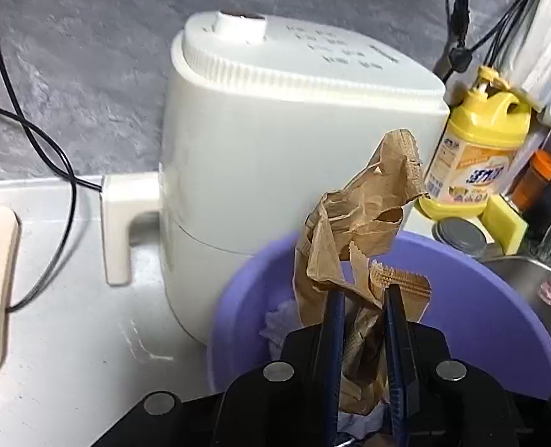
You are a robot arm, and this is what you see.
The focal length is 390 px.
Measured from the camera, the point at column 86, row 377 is 29.8 cm away.
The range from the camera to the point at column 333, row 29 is 33.5 cm.
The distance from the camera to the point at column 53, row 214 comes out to 42.7 cm.
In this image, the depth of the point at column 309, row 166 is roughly 22.7 cm.
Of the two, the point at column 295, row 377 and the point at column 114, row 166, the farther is the point at column 114, row 166.
